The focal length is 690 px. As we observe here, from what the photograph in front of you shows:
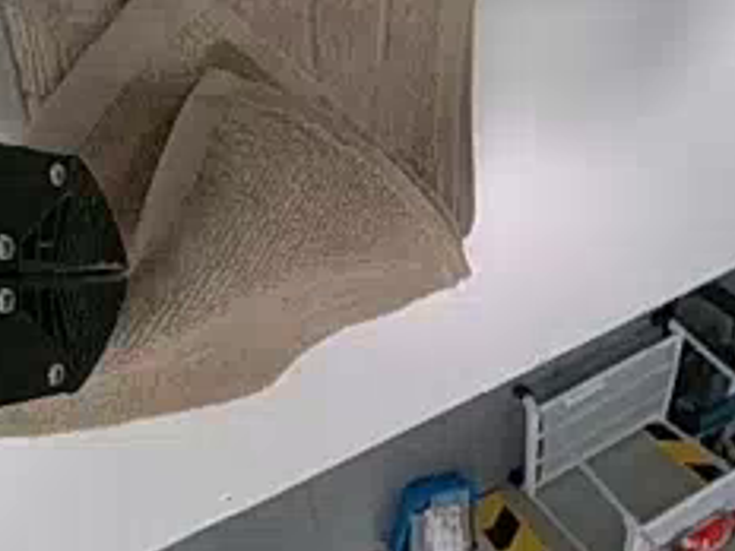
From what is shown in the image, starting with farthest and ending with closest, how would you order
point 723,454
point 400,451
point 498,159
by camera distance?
point 723,454 → point 400,451 → point 498,159

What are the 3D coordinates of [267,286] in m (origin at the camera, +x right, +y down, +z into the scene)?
(-0.035, 0.004, 0.242)

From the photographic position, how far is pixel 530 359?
0.451 meters

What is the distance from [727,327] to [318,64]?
91.98 inches

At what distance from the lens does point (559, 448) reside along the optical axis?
6.739ft

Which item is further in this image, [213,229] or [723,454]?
[723,454]

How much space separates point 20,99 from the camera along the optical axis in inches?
8.65

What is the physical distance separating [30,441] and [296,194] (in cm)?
18.2

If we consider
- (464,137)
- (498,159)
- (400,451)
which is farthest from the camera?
(400,451)

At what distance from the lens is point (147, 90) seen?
0.231 metres

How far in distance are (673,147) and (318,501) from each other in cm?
158.8

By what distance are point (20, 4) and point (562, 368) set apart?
1.924 metres

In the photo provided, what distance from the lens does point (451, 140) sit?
0.294 meters

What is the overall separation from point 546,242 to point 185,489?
246 millimetres

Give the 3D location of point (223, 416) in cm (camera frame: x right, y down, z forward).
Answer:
(-7.5, 7.3, 35.8)

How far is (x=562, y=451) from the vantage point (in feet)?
6.784

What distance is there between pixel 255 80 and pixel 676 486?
7.194ft

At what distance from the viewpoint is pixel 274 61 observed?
0.809 feet

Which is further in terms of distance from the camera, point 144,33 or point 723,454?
point 723,454

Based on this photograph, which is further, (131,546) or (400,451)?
(400,451)

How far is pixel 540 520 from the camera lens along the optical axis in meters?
2.035

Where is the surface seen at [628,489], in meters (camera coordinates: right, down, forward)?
(0.788, 0.646, 2.090)

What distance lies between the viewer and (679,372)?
225.6 cm
